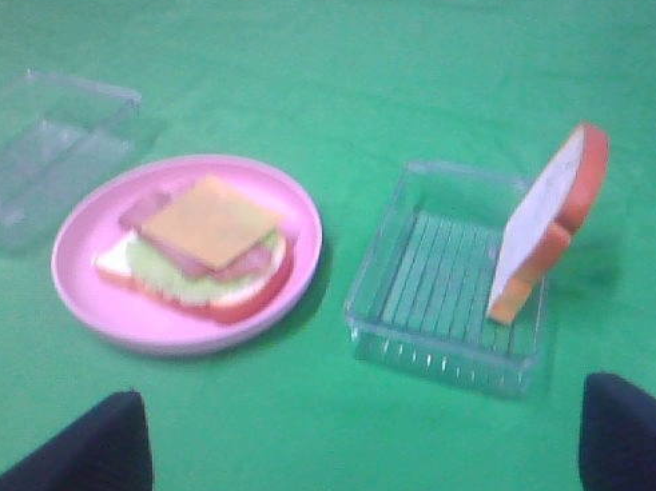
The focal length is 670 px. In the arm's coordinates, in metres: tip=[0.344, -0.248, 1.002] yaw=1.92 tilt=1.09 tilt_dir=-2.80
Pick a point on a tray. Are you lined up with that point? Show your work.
Tray: at (418, 292)
Going straight down, the gripper lands: below the picture
Gap right in the picture ≈ 0.064 m
Gap up in the picture ≈ 0.273 m
Picture right, in the arm's axes = (cos(yaw), sin(yaw)) = (cos(1.92), sin(1.92)) = (-0.342, 0.940)
Picture up, in the arm's axes = (-sin(yaw), cos(yaw)) = (-0.940, -0.342)
Move = gap right × picture right + gap up × picture up = 0.064 × (-0.342, 0.940) + 0.273 × (-0.940, -0.342) = (-0.279, -0.033) m
Goal = tip + move = (0.344, -0.248) + (-0.279, -0.033) = (0.065, -0.281) m
Length of the move = √((-0.279)² + (-0.033)²) = 0.281 m
Lined up (within 0.02 m)? 0.281 ≥ 0.02, so no
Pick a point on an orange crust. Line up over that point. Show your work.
Orange crust: at (556, 239)
Going straight down, the gripper lands: below the picture
Gap right in the picture ≈ 0.145 m
Gap up in the picture ≈ 0.246 m
Picture right, in the arm's axes = (cos(yaw), sin(yaw)) = (cos(1.92), sin(1.92)) = (-0.342, 0.940)
Picture up, in the arm's axes = (-sin(yaw), cos(yaw)) = (-0.940, -0.342)
Move = gap right × picture right + gap up × picture up = 0.145 × (-0.342, 0.940) + 0.246 × (-0.940, -0.342) = (-0.281, 0.052) m
Goal = tip + move = (0.344, -0.248) + (-0.281, 0.052) = (0.063, -0.196) m
Length of the move = √((-0.281)² + 0.052²) = 0.286 m
Lined up before the move (within 0.02 m)? 0.286 ≥ 0.02, so no
